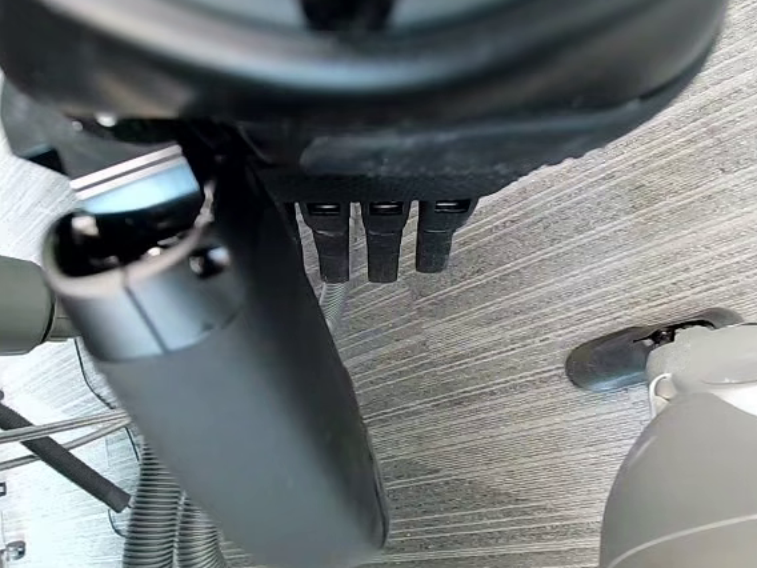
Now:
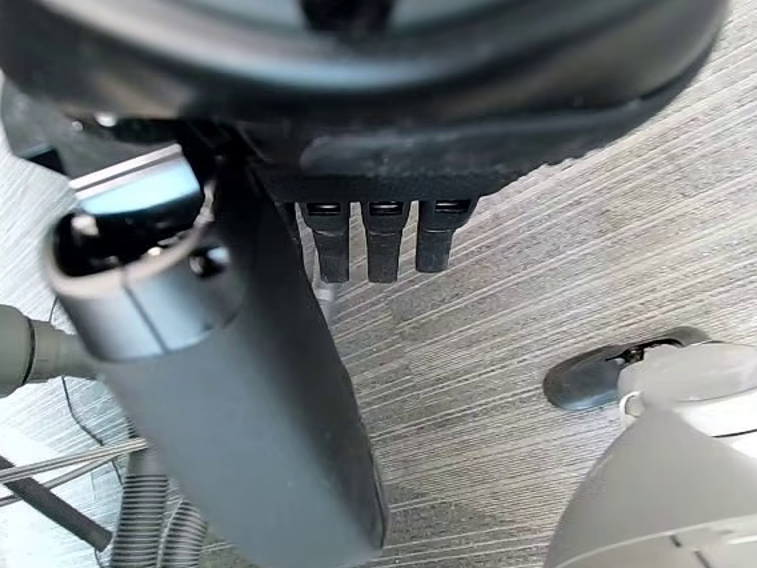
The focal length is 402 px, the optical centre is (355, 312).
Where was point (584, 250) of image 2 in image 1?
[615, 226]
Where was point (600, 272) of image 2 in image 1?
[631, 250]
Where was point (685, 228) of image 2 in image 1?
[723, 206]
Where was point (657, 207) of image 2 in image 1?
[695, 182]
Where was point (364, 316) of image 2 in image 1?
[380, 291]
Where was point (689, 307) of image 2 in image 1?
[723, 288]
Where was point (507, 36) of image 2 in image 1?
on the gripper
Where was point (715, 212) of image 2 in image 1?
[755, 189]
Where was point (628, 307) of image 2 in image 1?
[659, 286]
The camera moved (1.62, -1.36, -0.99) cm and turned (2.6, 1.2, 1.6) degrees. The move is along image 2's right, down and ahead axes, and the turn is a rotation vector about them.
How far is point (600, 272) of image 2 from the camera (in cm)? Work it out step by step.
In image 1: (631, 250)
Lens distortion: small
With the camera's turn undone = (631, 250) rotated by (-2.6, -1.2, -1.6) degrees = (616, 262)
Disparity in x = 616 - 600 = 16 px
Pixels from centre = 616 - 355 = 261 px
Depth = (focal length * move right - pixels from centre * move ahead) / disparity = (402 * 1.62 - 261 * (-0.99)) / 16 = (651.24 - (-258.39)) / 16 = 909.63 / 16 = 56.9 cm
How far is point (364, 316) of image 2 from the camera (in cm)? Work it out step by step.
In image 1: (380, 291)
Lens distortion: small
With the camera's turn undone = (380, 291) rotated by (-2.6, -1.2, -1.6) degrees = (371, 309)
Disparity in x = 371 - 364 = 7 px, too small to triangulate
Depth by eye ~ 74.3 cm
